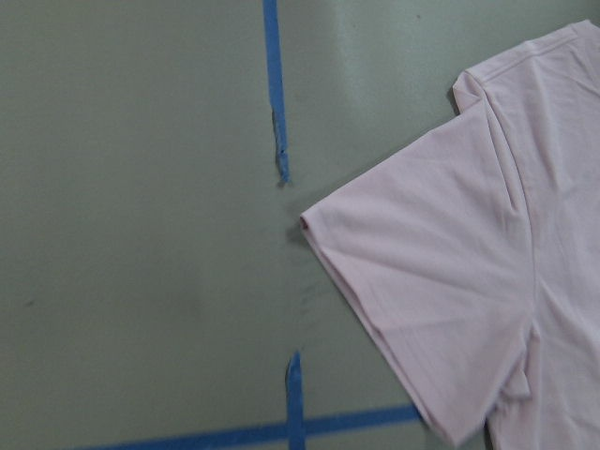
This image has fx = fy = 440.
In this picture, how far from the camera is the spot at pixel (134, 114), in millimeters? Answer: 274 mm from the camera.
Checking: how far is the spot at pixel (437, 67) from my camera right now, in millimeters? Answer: Looks like 339 mm.
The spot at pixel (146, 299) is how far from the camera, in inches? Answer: Close to 9.9 in.
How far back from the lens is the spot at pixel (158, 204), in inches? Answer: 10.4 in from the camera.
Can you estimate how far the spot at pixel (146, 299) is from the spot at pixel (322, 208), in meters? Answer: Estimated: 0.121 m.
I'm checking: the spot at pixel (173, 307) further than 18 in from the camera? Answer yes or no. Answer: No
